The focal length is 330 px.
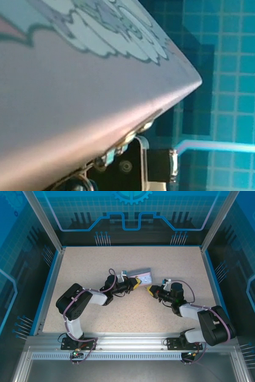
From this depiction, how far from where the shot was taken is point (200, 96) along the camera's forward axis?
2.169 feet

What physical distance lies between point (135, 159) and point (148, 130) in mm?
439

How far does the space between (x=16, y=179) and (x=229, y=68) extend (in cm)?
64.6

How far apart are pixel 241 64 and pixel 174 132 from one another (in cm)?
17.9

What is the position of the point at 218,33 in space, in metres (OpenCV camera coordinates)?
(0.171, -0.118, 0.659)

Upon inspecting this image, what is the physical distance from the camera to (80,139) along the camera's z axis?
0.063 meters

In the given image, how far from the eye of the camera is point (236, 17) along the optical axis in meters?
0.657

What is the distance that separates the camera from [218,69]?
0.659 metres

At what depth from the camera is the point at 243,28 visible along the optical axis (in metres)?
0.657

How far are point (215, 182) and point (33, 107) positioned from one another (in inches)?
25.72

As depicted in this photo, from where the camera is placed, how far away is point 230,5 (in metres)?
0.657

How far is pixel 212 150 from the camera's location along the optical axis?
2.167 feet

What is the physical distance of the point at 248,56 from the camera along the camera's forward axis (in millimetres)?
656

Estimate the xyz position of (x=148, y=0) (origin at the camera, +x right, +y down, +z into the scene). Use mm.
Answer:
(40, -188, 664)

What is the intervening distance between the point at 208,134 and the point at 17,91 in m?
0.634

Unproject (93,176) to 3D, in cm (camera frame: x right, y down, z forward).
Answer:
(-2.4, 5.7, 23.3)

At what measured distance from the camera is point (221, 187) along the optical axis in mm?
660
